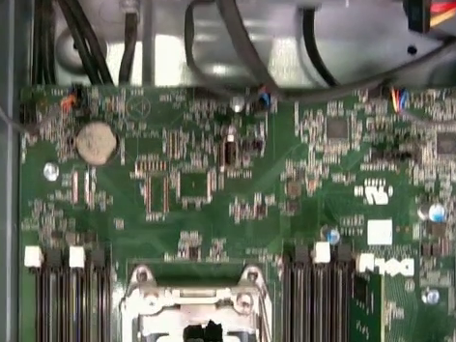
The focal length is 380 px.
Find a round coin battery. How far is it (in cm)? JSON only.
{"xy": [96, 142], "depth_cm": 18.8}
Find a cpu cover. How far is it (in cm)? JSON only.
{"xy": [189, 302], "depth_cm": 18.8}
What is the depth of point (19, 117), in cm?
19.0
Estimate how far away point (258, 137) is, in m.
0.195
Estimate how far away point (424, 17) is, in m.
0.162
